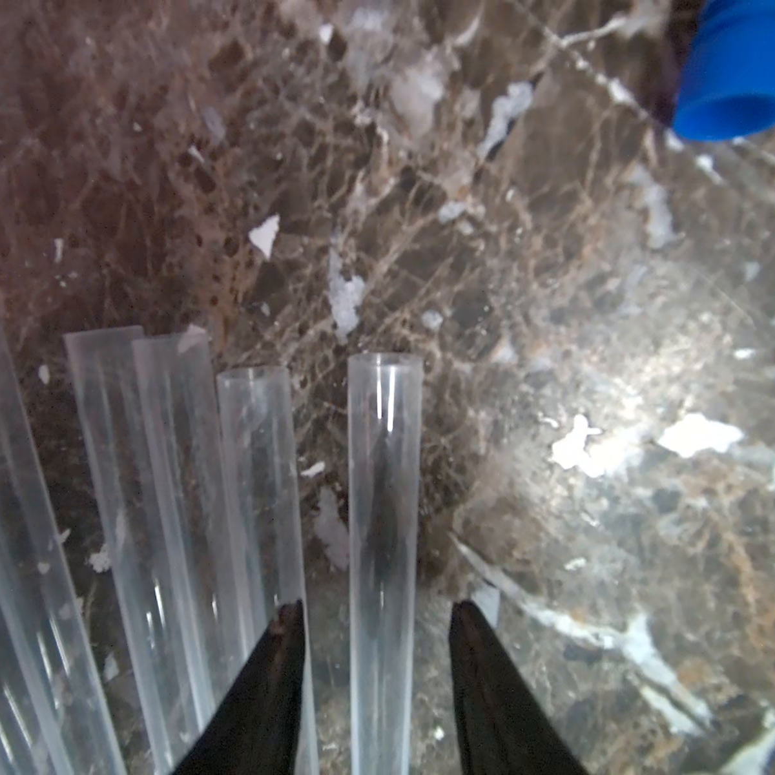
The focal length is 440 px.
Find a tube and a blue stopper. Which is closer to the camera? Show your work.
Tube: pixel (383, 375), depth ≈ 9.7 cm
Blue stopper: pixel (740, 73), depth ≈ 6.7 cm
Comparison: 6.7 < 9.7
Answer: blue stopper
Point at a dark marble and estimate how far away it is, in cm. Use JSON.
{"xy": [99, 143], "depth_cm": 9.6}
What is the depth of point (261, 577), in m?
0.110
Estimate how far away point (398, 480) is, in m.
0.101
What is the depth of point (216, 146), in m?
0.093
